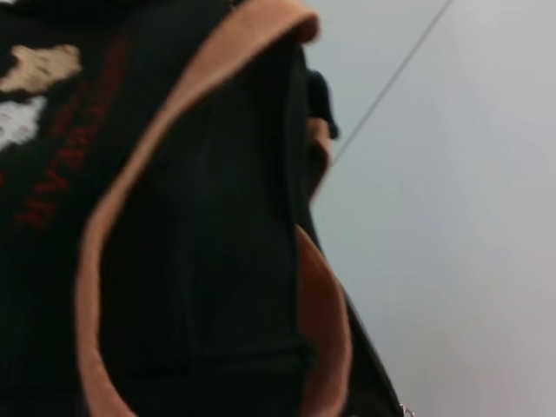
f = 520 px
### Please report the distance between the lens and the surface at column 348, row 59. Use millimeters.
721 mm.

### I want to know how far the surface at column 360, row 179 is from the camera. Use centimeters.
64.5 cm.

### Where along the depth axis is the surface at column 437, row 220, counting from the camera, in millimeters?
585 mm.

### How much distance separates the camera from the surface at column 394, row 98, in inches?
26.4 in.

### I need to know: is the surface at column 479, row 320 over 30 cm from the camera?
Yes.

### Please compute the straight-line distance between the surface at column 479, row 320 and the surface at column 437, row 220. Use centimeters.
11.7 cm.

